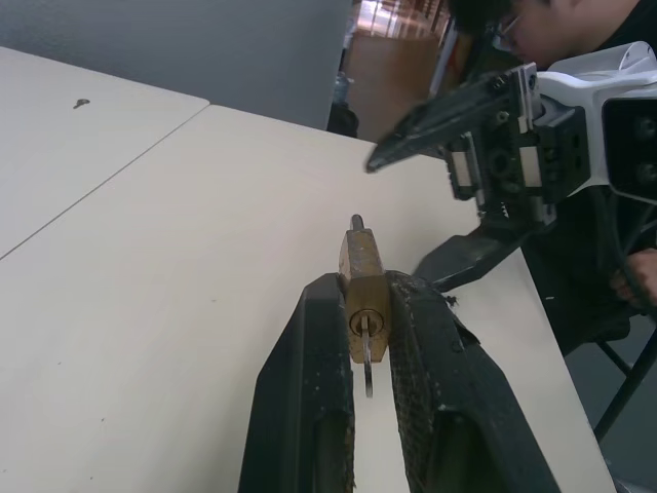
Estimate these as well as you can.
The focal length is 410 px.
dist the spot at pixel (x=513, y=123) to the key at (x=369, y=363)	12.6 centimeters
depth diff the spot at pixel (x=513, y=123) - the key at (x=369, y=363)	7.2 centimeters
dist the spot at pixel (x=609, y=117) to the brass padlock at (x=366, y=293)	14.0 centimeters
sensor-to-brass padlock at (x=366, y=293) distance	9.2 centimeters
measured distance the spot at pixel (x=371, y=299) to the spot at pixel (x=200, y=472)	14.1 centimeters
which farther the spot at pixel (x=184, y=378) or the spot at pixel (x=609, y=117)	The spot at pixel (x=184, y=378)
